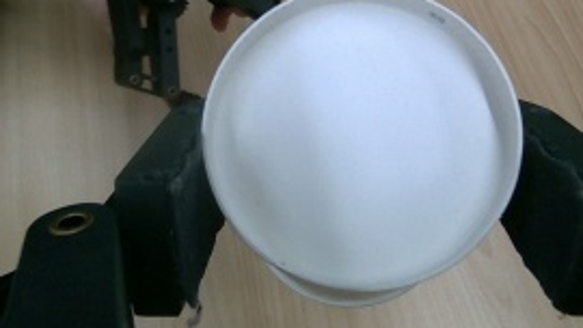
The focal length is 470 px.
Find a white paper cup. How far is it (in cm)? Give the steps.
Position in the image: (361, 128)
Edge pixels: (254, 23), (468, 252)
Apparent span = sqrt((468 - 254)^2 + (252 - 23)^2) = 313 px
Real span ≈ 5.2 cm
Depth = focal length * real span / apparent span = 470 * 5.2 / 313 = 7.8 cm
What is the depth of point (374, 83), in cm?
8.1
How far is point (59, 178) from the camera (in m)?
0.356
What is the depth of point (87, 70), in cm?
38.8
